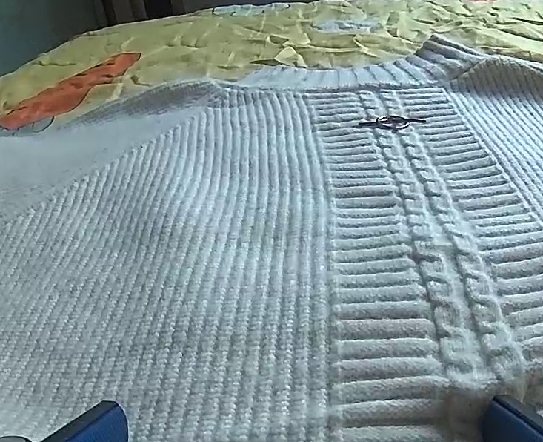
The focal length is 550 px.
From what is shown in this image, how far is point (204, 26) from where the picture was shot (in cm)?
67.3

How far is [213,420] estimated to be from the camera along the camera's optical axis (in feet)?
0.495

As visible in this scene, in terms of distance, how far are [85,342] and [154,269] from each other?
1.71 inches

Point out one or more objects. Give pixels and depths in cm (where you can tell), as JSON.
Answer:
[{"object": "cream knitted sweater", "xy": [241, 255], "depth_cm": 22.1}, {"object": "yellow bedspread", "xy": [299, 33]}]

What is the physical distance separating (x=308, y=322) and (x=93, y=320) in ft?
0.265

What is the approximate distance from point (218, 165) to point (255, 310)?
125 millimetres

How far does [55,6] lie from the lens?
1297 mm

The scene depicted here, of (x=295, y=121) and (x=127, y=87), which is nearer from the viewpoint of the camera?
(x=295, y=121)

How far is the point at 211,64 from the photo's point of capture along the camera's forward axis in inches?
19.36

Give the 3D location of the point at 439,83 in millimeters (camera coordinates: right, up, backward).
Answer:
(112, 95, -358)

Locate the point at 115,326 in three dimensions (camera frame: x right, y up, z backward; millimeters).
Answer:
(-57, -37, -193)

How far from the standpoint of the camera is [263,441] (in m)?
0.142

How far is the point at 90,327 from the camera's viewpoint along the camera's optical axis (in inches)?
7.66

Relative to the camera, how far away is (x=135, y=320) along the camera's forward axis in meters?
0.194

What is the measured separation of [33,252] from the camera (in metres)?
0.247

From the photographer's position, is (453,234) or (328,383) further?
(453,234)

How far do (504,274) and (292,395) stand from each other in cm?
9.0

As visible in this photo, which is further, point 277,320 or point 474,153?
point 474,153
